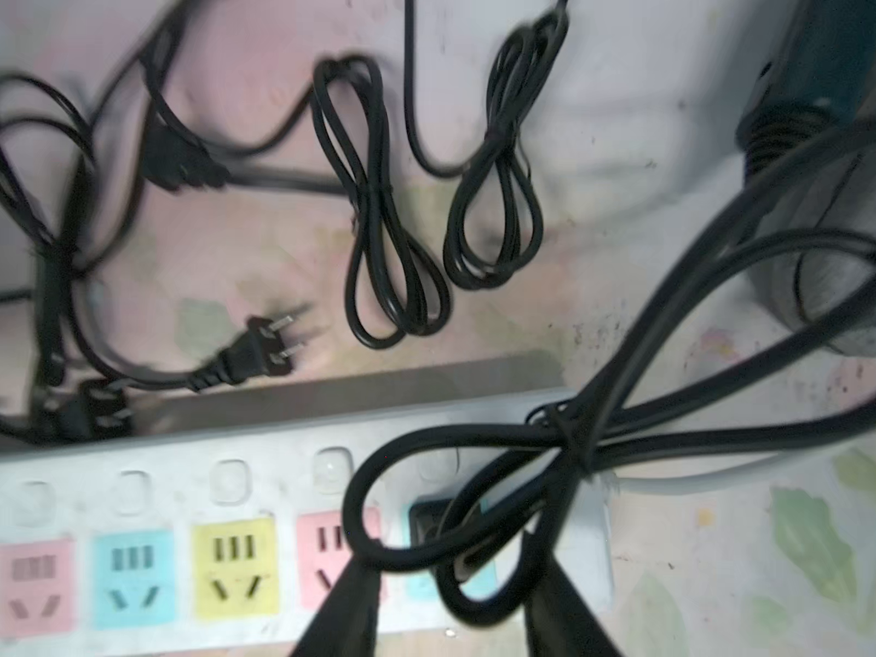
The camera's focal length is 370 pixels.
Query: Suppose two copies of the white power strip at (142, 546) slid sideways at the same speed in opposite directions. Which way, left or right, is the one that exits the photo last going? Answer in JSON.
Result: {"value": "right"}
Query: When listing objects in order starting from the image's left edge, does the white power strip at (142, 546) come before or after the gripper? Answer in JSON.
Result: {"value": "before"}
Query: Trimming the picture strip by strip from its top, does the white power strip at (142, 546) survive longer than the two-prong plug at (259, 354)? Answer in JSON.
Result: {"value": "yes"}
